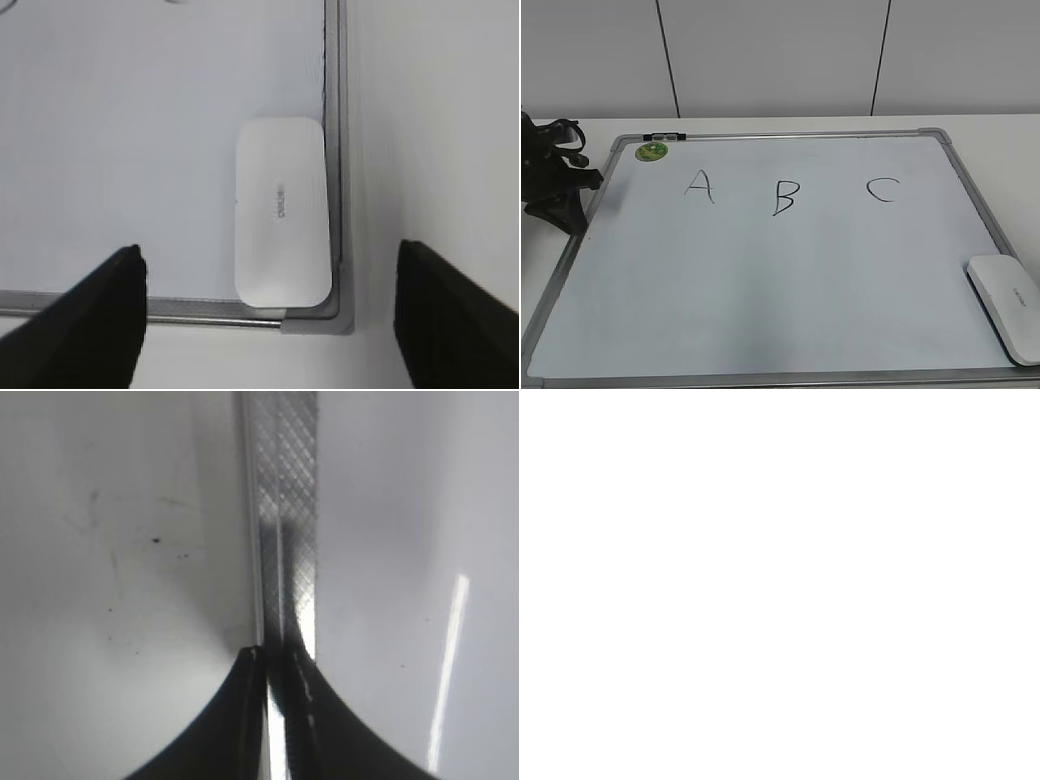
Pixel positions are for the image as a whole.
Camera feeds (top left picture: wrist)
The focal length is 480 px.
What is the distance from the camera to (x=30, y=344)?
79 mm

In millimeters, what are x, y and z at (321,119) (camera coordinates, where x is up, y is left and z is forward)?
(56, -46, 355)

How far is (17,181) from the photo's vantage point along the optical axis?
1.206ft

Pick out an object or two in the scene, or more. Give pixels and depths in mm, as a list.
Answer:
- eraser (282, 210): 330 mm

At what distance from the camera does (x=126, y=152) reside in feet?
1.20

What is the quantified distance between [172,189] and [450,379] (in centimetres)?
28.3

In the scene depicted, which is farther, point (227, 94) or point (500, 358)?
point (227, 94)

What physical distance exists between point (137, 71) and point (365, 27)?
18.8 cm

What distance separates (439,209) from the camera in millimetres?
335

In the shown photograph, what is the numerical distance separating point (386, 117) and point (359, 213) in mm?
78

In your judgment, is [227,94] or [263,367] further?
[227,94]

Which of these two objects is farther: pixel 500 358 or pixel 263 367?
pixel 263 367

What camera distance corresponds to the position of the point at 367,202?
0.34m

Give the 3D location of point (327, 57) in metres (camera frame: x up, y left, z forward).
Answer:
(0.107, -0.053, 0.371)

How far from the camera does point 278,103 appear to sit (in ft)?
1.20

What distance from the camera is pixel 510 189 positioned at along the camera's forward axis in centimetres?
33.4

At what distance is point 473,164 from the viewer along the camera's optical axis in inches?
13.44

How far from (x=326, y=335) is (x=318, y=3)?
25.9 cm
